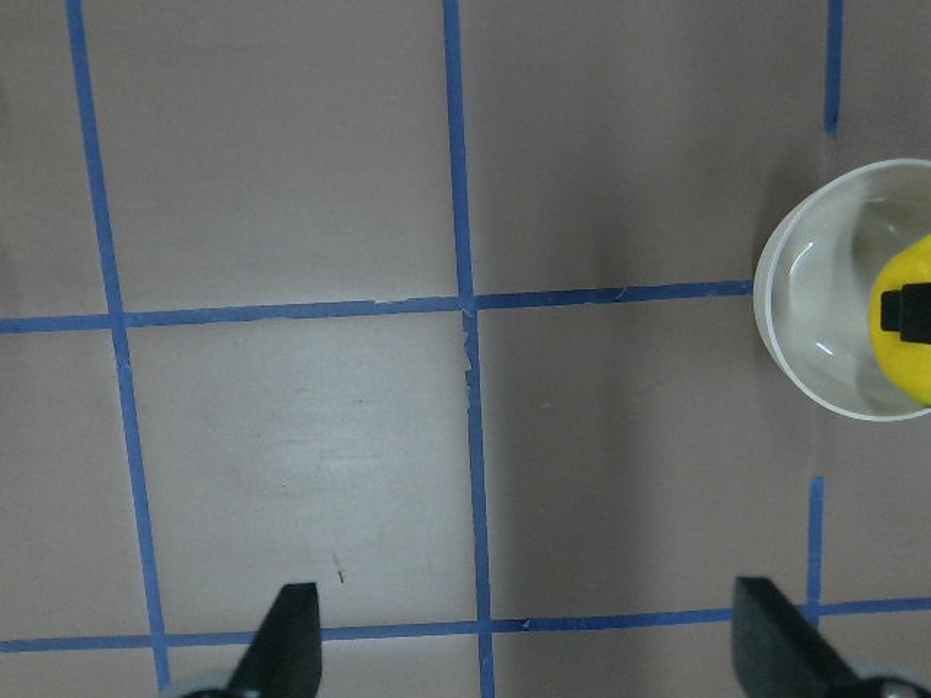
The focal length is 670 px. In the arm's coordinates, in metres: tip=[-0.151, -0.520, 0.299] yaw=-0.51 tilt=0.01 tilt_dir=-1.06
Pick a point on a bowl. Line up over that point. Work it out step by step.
Bowl: at (816, 314)
Where the gripper would land: (488, 382)
Error right in the picture ≈ 0.224 m
Error up in the picture ≈ 0.044 m
Picture right, in the arm's axes = (cos(yaw), sin(yaw)) = (cos(-0.51), sin(-0.51)) = (0.873, -0.488)
Picture up, in the arm's axes = (-sin(yaw), cos(yaw)) = (0.488, 0.873)
Move = error right × picture right + error up × picture up = 0.224 × (0.873, -0.488) + 0.044 × (0.488, 0.873) = (0.217, -0.071) m
Goal = tip + move = (-0.151, -0.520) + (0.217, -0.071) = (0.066, -0.591) m
Distance to move = √(0.217² + (-0.071)²) = 0.228 m
Lined up before moving (within 0.02 m)? 0.228 ≥ 0.02, so no
